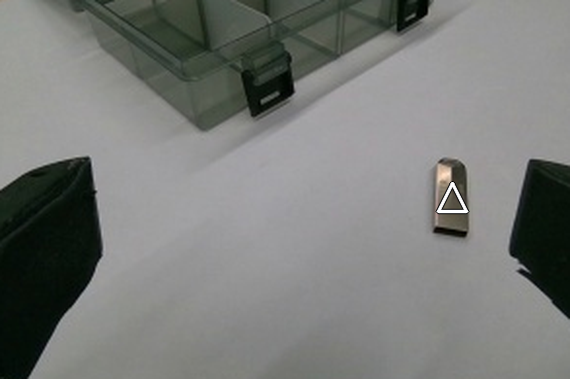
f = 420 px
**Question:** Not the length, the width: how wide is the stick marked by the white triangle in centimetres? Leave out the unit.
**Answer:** 1.2

